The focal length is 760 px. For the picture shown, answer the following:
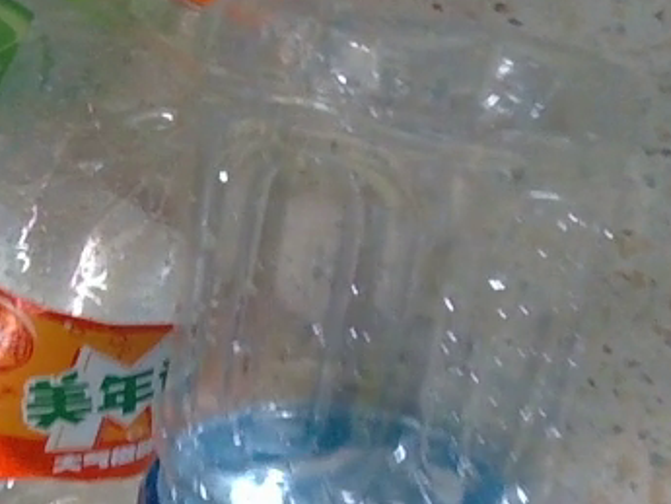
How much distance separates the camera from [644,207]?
12.6cm

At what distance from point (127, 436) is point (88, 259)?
0.04 metres

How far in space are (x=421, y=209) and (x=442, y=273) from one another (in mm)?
13

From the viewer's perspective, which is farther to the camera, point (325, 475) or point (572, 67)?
point (572, 67)

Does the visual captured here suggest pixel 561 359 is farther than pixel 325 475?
Yes

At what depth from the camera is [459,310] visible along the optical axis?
146 millimetres

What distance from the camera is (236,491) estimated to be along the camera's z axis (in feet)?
0.35

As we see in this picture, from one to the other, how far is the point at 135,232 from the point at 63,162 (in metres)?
0.02

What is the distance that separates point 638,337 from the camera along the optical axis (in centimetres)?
12.8

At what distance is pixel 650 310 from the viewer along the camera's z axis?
0.13 meters

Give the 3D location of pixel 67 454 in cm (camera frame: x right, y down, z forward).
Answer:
(-5.1, 3.9, 15.0)

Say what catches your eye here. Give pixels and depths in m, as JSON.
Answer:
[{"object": "blue-labelled bottle", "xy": [337, 477], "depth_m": 0.106}]

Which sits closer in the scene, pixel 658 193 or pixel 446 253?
pixel 658 193

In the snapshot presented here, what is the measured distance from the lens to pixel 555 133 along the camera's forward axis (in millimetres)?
134

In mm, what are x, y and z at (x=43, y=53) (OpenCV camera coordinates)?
(-51, -35, 142)

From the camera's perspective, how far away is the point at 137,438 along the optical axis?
0.513 feet

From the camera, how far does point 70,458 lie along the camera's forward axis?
0.496 feet

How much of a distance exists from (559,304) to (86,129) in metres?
0.09
